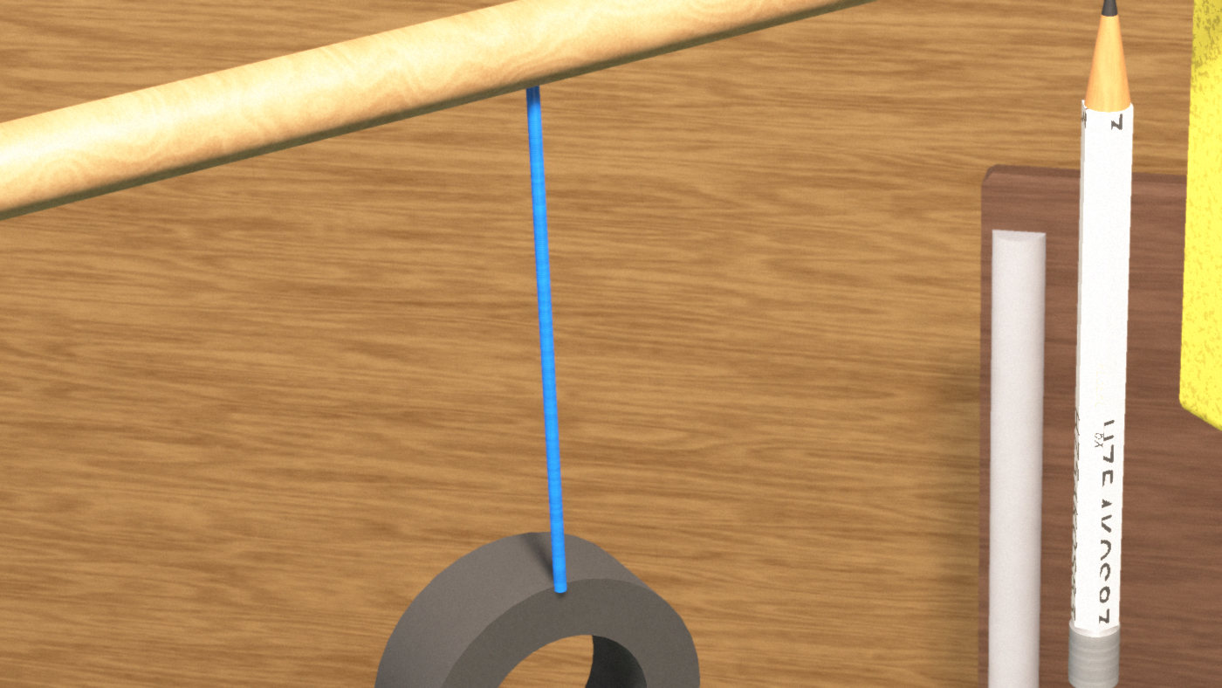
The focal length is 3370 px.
I'd like the distance from the camera to the pencil at <1101, 361>. (in cm)
=> Its depth is about 59 cm.
Guess how far pixel <216, 189> is from the lens. (in cm)
=> The depth is 261 cm.
i need the depth for pixel <347, 61>
(in cm)
=> Maybe 49 cm.
From the camera's point of view, is pixel <565, 505> or pixel <1116, 230> farther away?
=> I'd go with pixel <565, 505>.
In three-dimensional space, how far apart are pixel <1067, 438> and the pencil at <1101, 361> in cm?
=> Straight line: 122 cm.
Which is farther from the spot the photo was taken from, pixel <1068, 109> or pixel <1067, 438>?
=> Pixel <1068, 109> sits farther back.
What's the camera depth reading for pixel <353, 401> in cm?
=> Its depth is about 266 cm.
Length of the straight line joining pixel <1068, 109> and pixel <565, 505> in cm?
=> It's about 53 cm.
